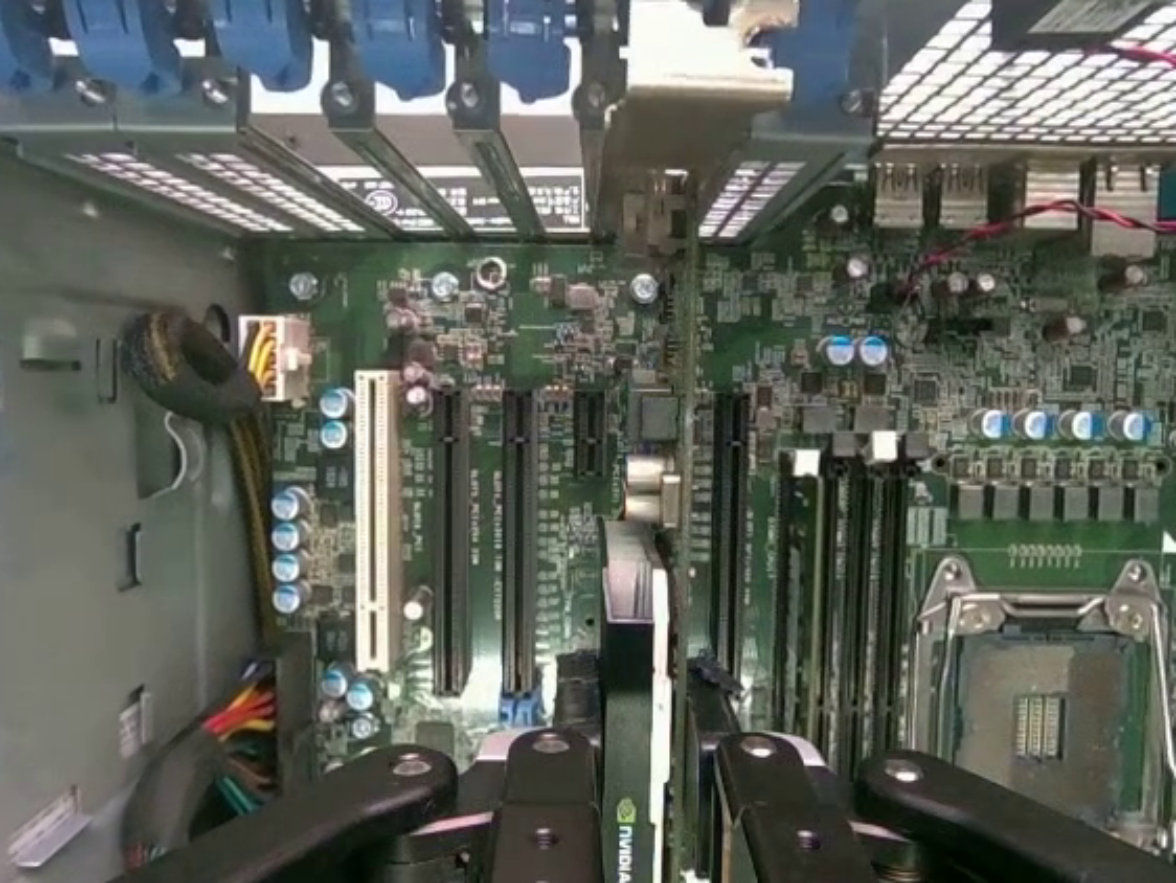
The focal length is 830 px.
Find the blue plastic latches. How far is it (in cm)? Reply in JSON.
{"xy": [245, 28], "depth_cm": 11.8}
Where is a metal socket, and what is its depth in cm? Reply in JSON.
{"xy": [1045, 699], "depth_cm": 24.5}
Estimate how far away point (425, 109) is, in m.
0.131
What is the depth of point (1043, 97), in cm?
16.7
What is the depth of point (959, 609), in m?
0.240
